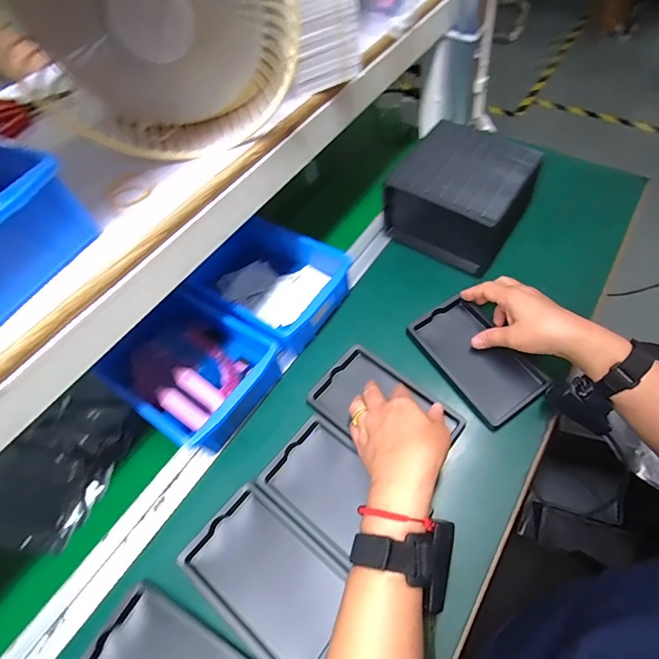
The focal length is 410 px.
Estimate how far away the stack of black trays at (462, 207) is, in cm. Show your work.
Edges: (498, 134), (438, 261)
True size ~ 19.4 cm
Size in the image = sqrt((498 - 438)**2 + (261 - 134)**2) = 140 px
Depth = focal length * true size / size in the image = 410 * 19.4 / 140 = 56.8 cm
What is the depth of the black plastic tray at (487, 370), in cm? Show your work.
Edges: (435, 307), (523, 409)
True size ~ 16.1 cm
Size in the image = sqrt((523 - 435)**2 + (409 - 307)**2) = 135 px
Depth = focal length * true size / size in the image = 410 * 16.1 / 135 = 48.9 cm
